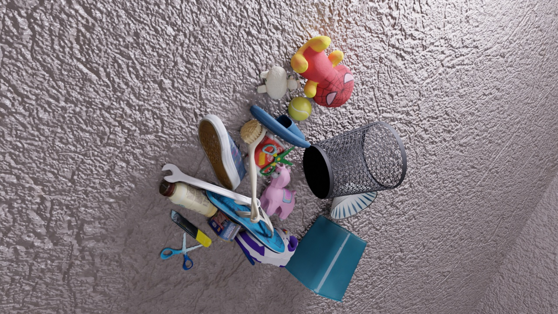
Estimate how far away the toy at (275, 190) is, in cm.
119.8
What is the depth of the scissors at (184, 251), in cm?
113.5
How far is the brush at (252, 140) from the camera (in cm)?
104.6
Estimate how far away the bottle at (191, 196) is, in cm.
104.0
